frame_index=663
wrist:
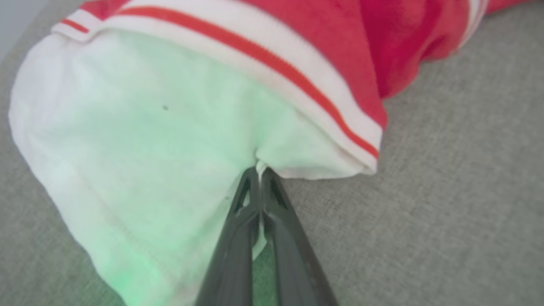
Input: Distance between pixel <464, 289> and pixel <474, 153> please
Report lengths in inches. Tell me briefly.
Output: 2.1 in or so.
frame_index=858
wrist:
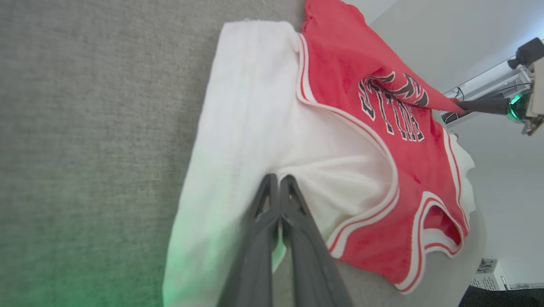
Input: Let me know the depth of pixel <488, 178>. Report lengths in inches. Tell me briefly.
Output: It's 36.7 in away.
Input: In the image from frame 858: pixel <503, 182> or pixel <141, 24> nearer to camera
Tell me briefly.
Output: Pixel <141, 24> sits closer.
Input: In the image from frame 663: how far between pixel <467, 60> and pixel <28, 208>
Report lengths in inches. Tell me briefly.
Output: Roughly 8.8 in.
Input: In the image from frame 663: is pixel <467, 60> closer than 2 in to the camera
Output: No
